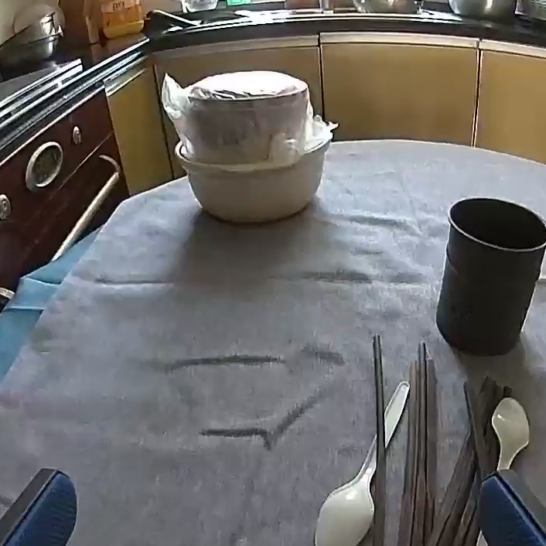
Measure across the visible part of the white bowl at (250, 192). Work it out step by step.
Actual size ≈ 14.6 cm
Opposite edges: (189, 183), (320, 179)
Apparent size = √((320 − 189)² + (183 − 179)²) = 131 px
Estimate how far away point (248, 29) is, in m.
0.968
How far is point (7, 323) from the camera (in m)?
0.415
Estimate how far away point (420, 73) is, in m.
1.027
